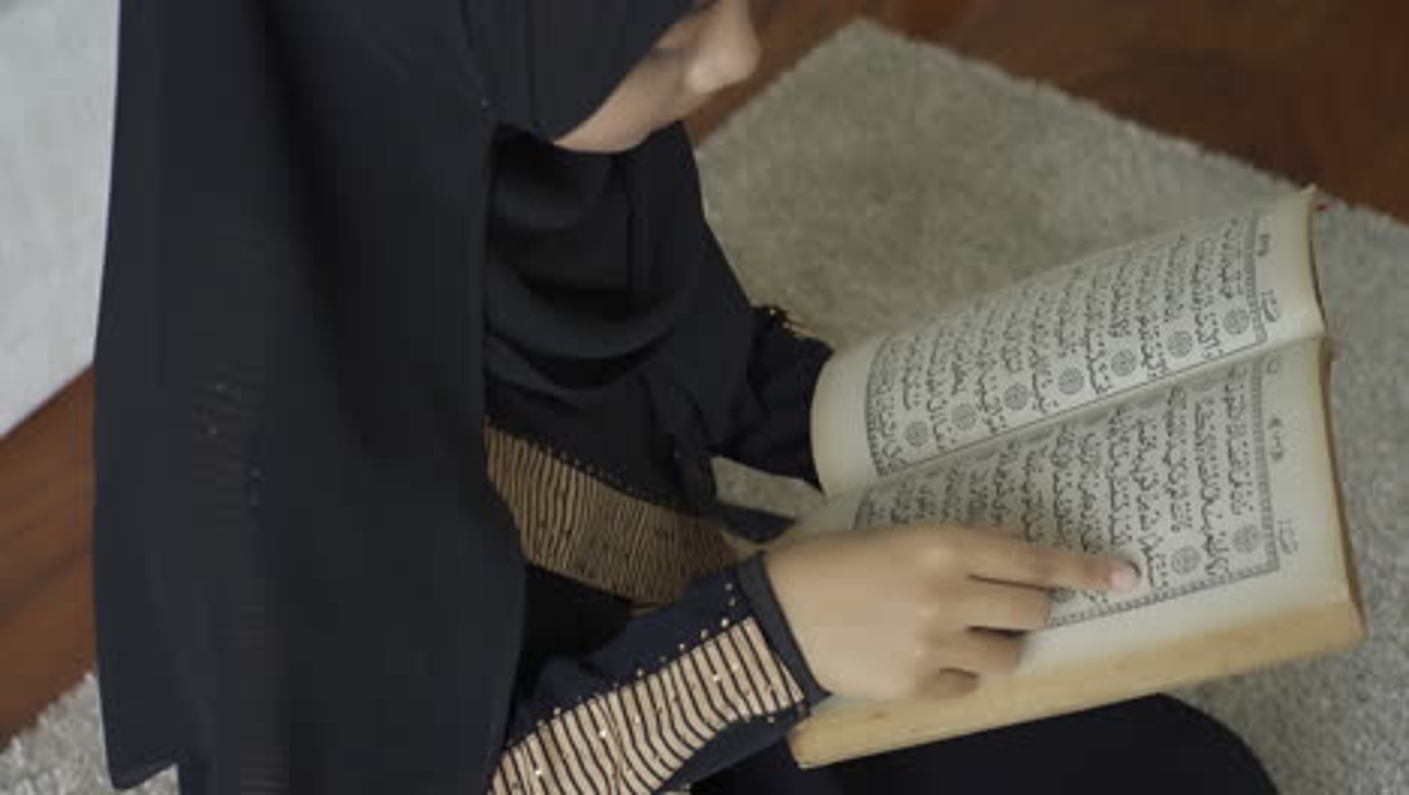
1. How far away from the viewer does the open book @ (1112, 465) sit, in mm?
about 974 mm
